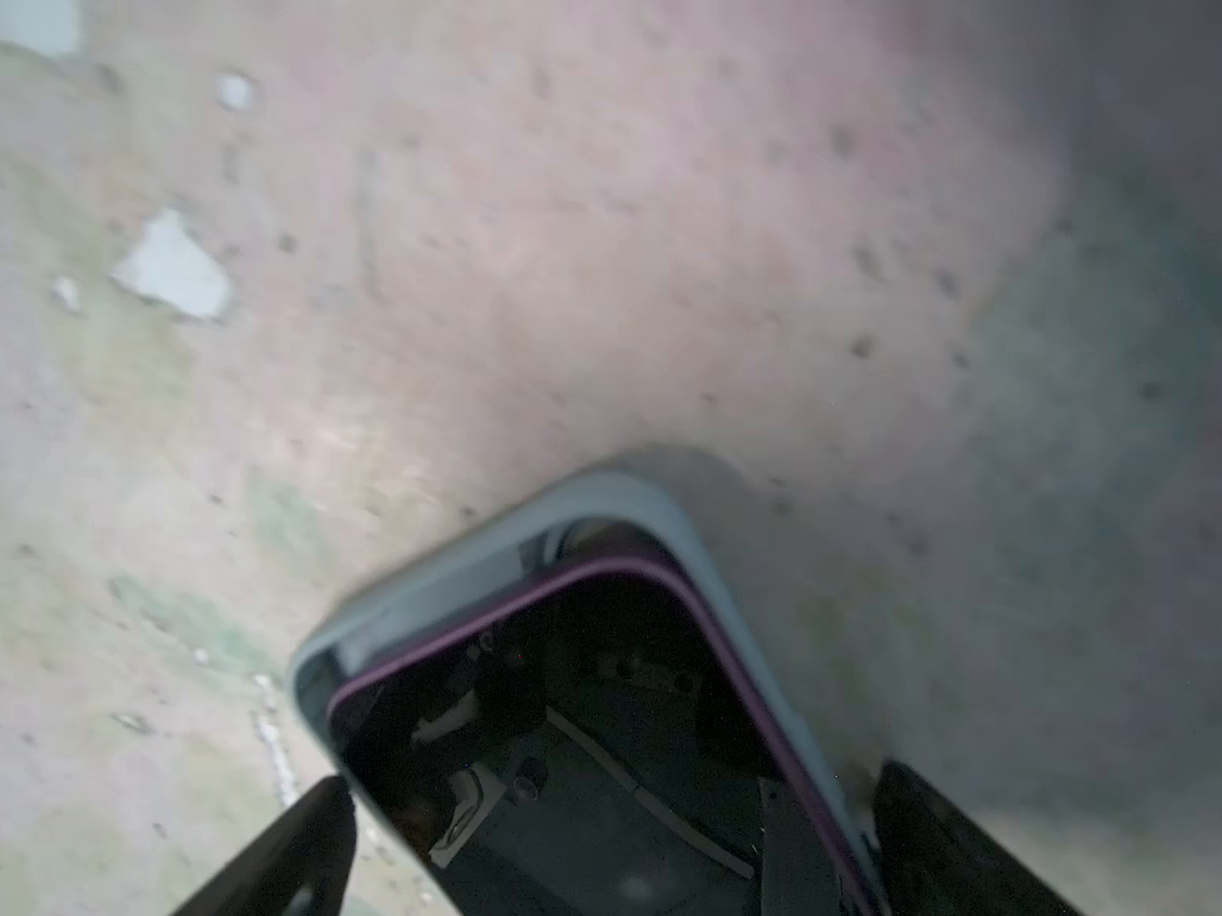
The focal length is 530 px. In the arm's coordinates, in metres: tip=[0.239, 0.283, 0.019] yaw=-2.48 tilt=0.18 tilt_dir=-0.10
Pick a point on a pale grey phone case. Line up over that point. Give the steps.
Pale grey phone case: pixel (491, 531)
Where the gripper would land: (603, 767)
Error right in the picture ~ -0.018 m
Error up in the picture ~ 0.046 m
Picture right, in the arm's axes = (cos(yaw), sin(yaw)) = (cos(-2.48), sin(-2.48)) = (-0.789, -0.614)
Picture up, in the arm's axes = (-sin(yaw), cos(yaw)) = (0.614, -0.789)
Move = error right * picture right + error up * picture up = -0.018 * (-0.789, -0.614) + 0.046 * (0.614, -0.789) = (0.042, -0.025) m
Target = tip + move = (0.239, 0.283) + (0.042, -0.025) = (0.281, 0.258) m
Length of the move = sqrt(0.042**2 + (-0.025)**2) = 0.049 m
Lined up to begin with (within 0.02 m)? 0.049 >= 0.02, so no
